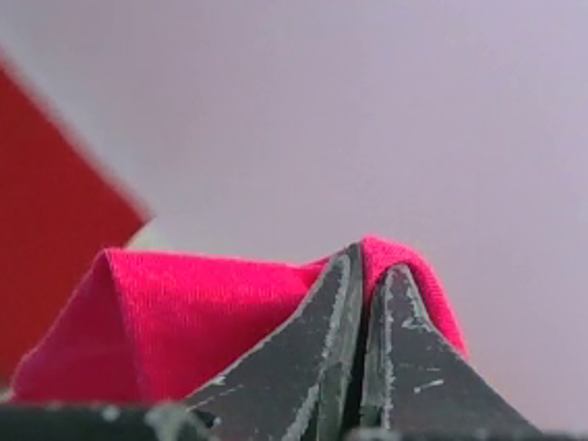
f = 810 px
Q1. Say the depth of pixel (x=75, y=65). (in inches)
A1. Estimated at 30.7 in.

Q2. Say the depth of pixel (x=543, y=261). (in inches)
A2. Estimated at 30.1 in.

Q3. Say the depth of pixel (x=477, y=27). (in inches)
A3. Estimated at 26.4 in.

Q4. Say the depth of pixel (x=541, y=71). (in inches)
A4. Estimated at 26.6 in.

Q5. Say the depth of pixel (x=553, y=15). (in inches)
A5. Estimated at 25.6 in.

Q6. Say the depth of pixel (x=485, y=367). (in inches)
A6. Estimated at 33.0 in.

